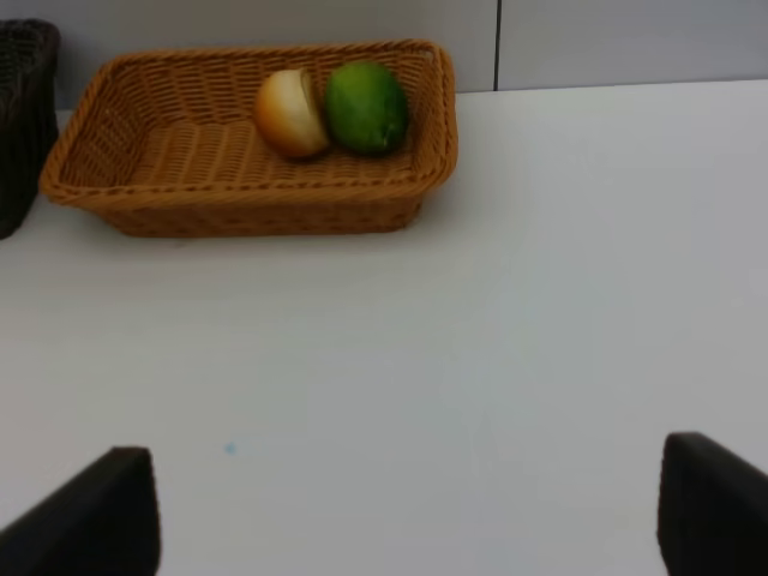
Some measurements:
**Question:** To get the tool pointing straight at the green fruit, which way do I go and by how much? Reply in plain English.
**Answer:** Depth aside, aligning with the green fruit needs a move of 0.6 inches to the left and 0.0 inches up.

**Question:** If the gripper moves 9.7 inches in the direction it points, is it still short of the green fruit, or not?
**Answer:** yes

